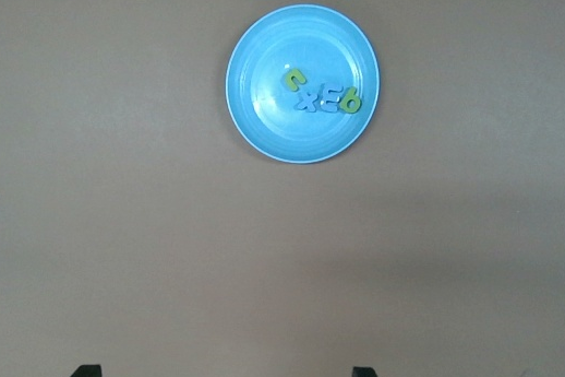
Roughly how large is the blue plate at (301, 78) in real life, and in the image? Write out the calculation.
Actual size ~ 19.9 cm
Opposite edges: (302, 4), (302, 162)
Size in the image = 162 - 4 = 158 px
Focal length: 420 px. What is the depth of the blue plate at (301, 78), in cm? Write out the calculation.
Distance = focal length * actual size / size in the image = 420 * 19.9 / 158 = 52.9 cm
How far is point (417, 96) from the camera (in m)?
0.565
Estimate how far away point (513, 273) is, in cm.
59.8
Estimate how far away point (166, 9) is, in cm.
56.9
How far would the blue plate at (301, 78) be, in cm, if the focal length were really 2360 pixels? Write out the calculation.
Distance = focal length * actual size / size in the image = 2360 * 19.9 / 158 = 297.2 cm
